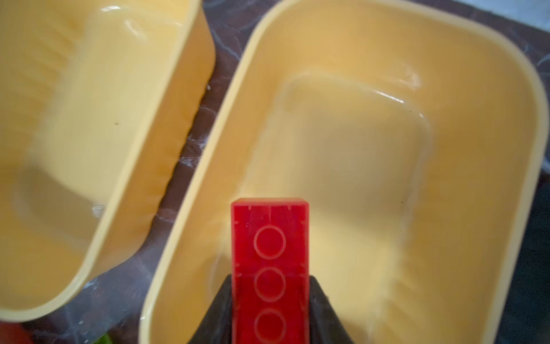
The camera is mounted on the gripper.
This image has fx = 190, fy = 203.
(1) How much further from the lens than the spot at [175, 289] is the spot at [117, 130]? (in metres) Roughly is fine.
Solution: 0.07m
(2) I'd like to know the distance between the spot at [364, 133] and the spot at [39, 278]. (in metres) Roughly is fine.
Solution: 0.26m
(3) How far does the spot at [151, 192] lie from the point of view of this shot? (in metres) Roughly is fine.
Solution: 0.15m
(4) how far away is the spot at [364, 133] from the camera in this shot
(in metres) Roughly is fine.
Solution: 0.16m
